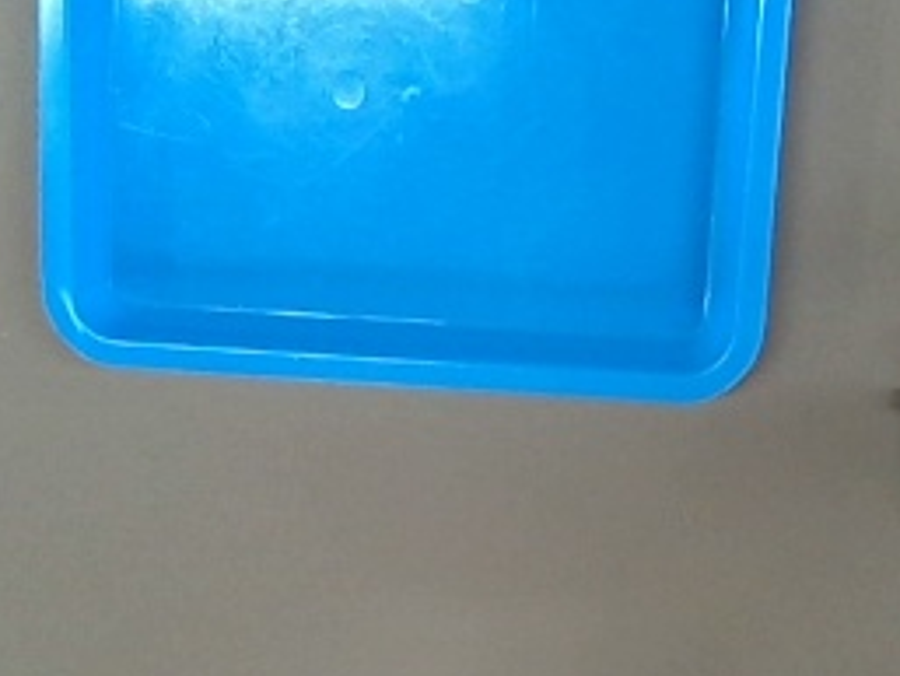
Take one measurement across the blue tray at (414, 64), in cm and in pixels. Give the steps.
Physical size ~ 33.1 cm
Opposite edges: (43, 73), (781, 101)
Size in the image = sqrt((781 - 43)**2 + (101 - 73)**2) = 739 px
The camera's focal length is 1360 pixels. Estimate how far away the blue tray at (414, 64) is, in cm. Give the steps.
Distance = focal length * physical size / size in the image = 1360 * 33.1 / 739 = 60.9 cm
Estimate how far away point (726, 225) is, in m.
0.61
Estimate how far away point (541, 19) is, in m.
0.62
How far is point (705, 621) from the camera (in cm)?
66.1
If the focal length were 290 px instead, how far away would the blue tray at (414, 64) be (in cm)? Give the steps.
Distance = focal length * physical size / size in the image = 290 * 33.1 / 739 = 13.0 cm
